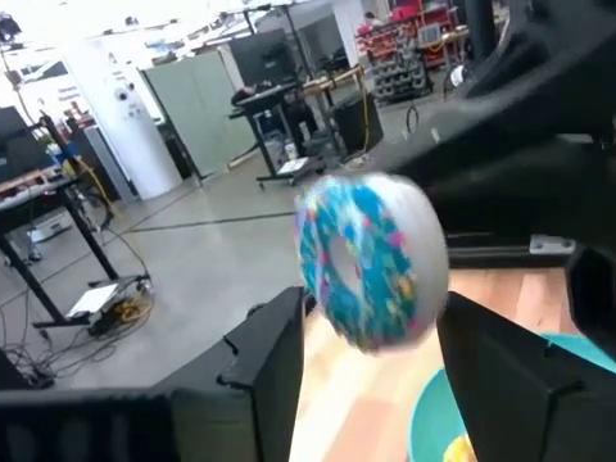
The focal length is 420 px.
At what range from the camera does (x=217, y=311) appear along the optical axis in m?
2.56

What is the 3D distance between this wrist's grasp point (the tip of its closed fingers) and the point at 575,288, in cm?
9.8

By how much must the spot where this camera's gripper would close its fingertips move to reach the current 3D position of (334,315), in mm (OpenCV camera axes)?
(-11, 2, 2)

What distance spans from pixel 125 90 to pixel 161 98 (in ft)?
1.74

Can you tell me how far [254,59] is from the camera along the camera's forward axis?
387.2 cm

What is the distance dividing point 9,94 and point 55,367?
150.90 inches

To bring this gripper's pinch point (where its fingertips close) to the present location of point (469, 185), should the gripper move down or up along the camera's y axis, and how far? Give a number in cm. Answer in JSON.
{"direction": "up", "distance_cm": 3.1}

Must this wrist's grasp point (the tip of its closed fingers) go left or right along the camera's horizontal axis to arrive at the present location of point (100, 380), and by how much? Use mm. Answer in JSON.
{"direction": "left", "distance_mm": 1137}

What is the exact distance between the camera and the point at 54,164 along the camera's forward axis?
9.473 feet

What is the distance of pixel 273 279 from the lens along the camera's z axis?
2690 mm

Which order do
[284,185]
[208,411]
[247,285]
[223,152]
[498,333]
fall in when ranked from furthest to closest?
[223,152] → [284,185] → [247,285] → [498,333] → [208,411]

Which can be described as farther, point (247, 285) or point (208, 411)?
point (247, 285)

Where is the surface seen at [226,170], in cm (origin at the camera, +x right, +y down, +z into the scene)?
(-110.1, -83.1, 577.4)

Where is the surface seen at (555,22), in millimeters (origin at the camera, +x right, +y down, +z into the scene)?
(65, -55, 104)

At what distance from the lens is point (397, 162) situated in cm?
10.4

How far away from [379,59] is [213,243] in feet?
9.30

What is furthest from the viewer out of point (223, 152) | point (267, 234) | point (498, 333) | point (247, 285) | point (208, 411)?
point (223, 152)

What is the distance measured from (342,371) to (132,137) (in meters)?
5.66

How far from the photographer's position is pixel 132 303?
295.0 cm

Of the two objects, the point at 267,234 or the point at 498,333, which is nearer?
the point at 498,333

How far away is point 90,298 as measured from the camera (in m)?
3.02

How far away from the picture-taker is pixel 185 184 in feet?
19.54

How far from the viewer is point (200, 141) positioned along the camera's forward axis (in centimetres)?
546.7

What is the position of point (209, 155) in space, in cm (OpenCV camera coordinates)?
(-127.5, -98.3, 555.5)

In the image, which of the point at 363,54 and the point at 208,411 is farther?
the point at 363,54

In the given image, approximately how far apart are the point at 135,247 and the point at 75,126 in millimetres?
2060

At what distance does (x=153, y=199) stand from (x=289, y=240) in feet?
10.50
